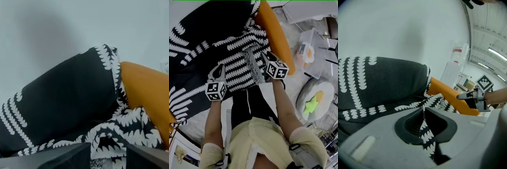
[INFO] camera depth of point column 108, row 105 (inches): 15.9
[INFO] camera depth of point column 55, row 110 (inches): 17.4
[INFO] camera depth of point column 85, row 46 (inches): 17.8
[INFO] camera depth of point column 97, row 44 (inches): 17.6
[INFO] camera depth of point column 62, row 28 (inches): 16.7
[INFO] camera depth of point column 25, row 63 (inches): 18.6
[INFO] depth to point column 75, row 131 (inches): 17.1
[INFO] real distance point column 55, row 110 to point column 108, row 105 (inches): 9.7
